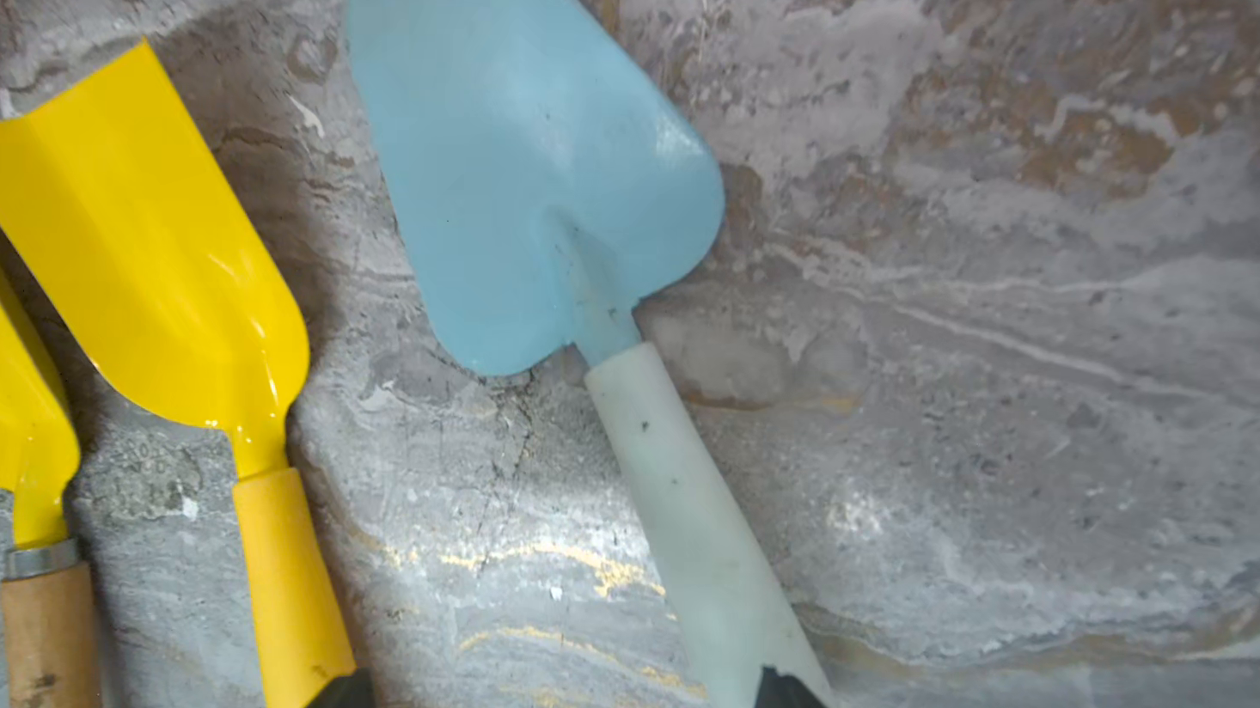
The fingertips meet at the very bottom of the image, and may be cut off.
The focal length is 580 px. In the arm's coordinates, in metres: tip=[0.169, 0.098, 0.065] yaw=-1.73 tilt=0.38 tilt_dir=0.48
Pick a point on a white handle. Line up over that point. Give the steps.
White handle: pixel (724, 594)
Spot straight below the gripper: (625, 546)
Gap right in the picture: about 0.025 m
Gap up in the picture: about 0.005 m, after correcting for the viewing angle (in raw pixels, the point is below the landing spot)
Picture right, in the arm's axes = (cos(yaw), sin(yaw)) = (cos(-1.73), sin(-1.73)) = (-0.159, -0.987)
Picture up, in the arm's axes = (-sin(yaw), cos(yaw)) = (0.987, -0.159)
Move = gap right * picture right + gap up * picture up = 0.025 * (-0.159, -0.987) + 0.005 * (0.987, -0.159) = (0.001, -0.025) m
New position = tip + move = (0.169, 0.098) + (0.001, -0.025) = (0.170, 0.073) m
Distance to move = sqrt(0.001^2 + (-0.025)^2) = 0.025 m
Already lined up (within 0.02 m)? 0.025 >= 0.02, so no
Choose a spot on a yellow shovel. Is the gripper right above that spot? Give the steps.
Yellow shovel: pixel (100, 182)
Spot straight below the gripper: (625, 546)
Gap right in the picture: about -0.141 m
Gap up in the picture: about 0.089 m
Picture right, in the arm's axes = (cos(yaw), sin(yaw)) = (cos(-1.73), sin(-1.73)) = (-0.159, -0.987)
Picture up, in the arm's axes = (-sin(yaw), cos(yaw)) = (0.987, -0.159)
Move = gap right * picture right + gap up * picture up = -0.141 * (-0.159, -0.987) + 0.089 * (0.987, -0.159) = (0.110, 0.125) m
New position = tip + move = (0.169, 0.098) + (0.110, 0.125) = (0.279, 0.223) m
Distance to move = sqrt(0.110^2 + 0.125^2) = 0.167 m
Lined up (within 0.02 m)? 0.167 >= 0.02, so no
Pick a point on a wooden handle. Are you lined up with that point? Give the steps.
Wooden handle: pixel (48, 619)
Spot straight below the gripper: (625, 546)
Gap right in the picture: about -0.181 m
Gap up in the picture: about -0.035 m
Picture right, in the arm's axes = (cos(yaw), sin(yaw)) = (cos(-1.73), sin(-1.73)) = (-0.159, -0.987)
Picture up, in the arm's axes = (-sin(yaw), cos(yaw)) = (0.987, -0.159)
Move = gap right * picture right + gap up * picture up = -0.181 * (-0.159, -0.987) + (-0.035) * (0.987, -0.159) = (-0.006, 0.184) m
New position = tip + move = (0.169, 0.098) + (-0.006, 0.184) = (0.163, 0.282) m
Distance to move = sqrt((-0.006)^2 + 0.184^2) = 0.184 m
Lined up (within 0.02 m)? 0.184 >= 0.02, so no
